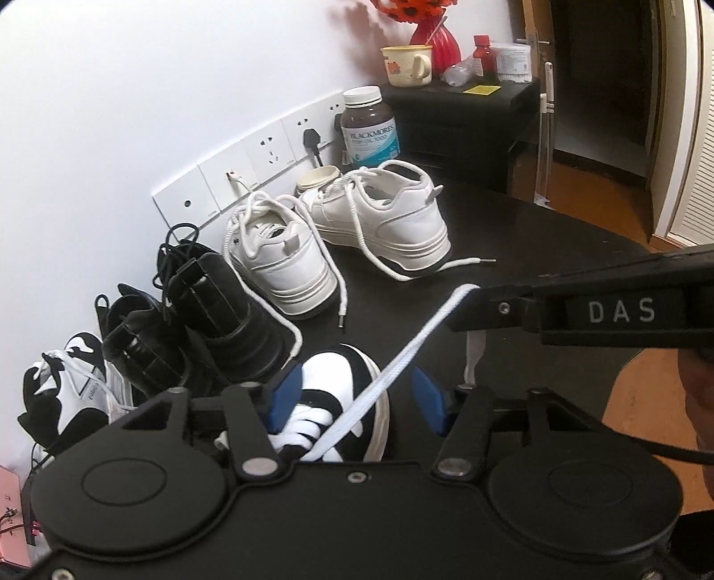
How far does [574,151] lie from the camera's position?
2060mm

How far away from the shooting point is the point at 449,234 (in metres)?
0.462

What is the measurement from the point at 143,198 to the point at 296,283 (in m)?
0.289

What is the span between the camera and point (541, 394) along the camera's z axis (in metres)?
0.085

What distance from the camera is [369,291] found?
418 mm

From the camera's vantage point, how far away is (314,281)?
14.92 inches

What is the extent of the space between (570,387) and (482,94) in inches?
18.79

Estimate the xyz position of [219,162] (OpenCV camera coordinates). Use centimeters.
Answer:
(-22.6, -20.8, 48.4)

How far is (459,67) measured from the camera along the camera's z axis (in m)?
0.512

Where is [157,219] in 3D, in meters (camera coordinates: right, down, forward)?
(-0.310, -0.109, 0.442)

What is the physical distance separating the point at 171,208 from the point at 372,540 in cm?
52.9

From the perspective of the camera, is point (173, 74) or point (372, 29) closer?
point (173, 74)

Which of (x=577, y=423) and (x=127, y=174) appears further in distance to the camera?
(x=127, y=174)

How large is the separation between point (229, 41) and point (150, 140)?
8.31 inches

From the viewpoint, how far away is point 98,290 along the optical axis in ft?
1.302

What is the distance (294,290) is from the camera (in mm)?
375

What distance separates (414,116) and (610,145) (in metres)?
2.726

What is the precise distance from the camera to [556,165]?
2.059 m

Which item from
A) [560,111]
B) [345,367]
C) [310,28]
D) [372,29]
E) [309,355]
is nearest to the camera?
[345,367]

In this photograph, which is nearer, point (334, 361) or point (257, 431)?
point (257, 431)

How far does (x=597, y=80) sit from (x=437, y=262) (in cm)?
325.2

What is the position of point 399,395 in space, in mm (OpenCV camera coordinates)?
(41, 104, 315)

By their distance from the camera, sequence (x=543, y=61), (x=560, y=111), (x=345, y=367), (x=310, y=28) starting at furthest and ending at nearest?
(x=560, y=111), (x=543, y=61), (x=310, y=28), (x=345, y=367)
